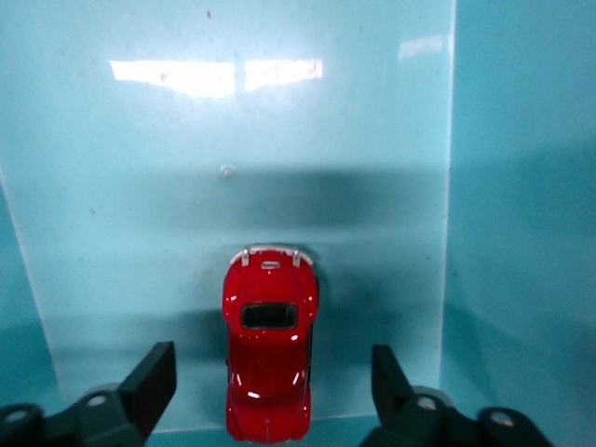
The gripper's vertical error to the red beetle toy at (270,304), expressed in its own frame, is 0.025 m up.
From the lens, the red beetle toy at (270,304) is about 0.160 m away.
